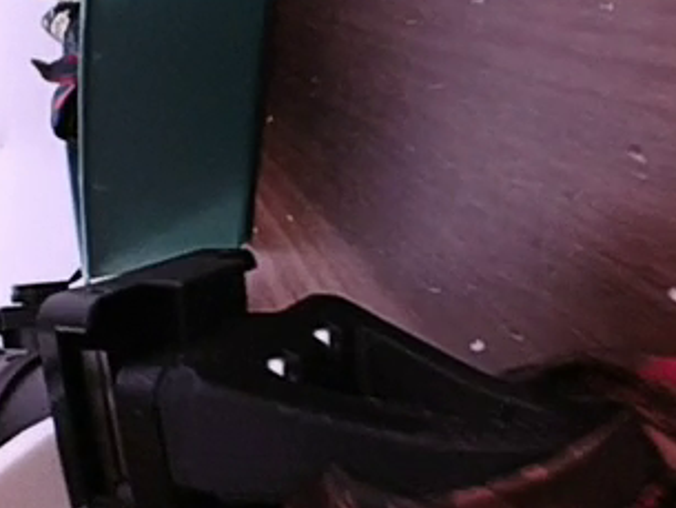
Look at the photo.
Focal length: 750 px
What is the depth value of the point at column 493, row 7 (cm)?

approximately 16.9 cm

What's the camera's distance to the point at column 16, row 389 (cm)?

approximately 16.7 cm

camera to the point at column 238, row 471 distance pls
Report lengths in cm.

approximately 11.7 cm

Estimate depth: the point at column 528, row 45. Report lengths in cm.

approximately 15.8 cm

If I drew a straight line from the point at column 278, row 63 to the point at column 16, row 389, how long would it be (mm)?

approximately 197 mm

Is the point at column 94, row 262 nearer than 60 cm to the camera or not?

yep

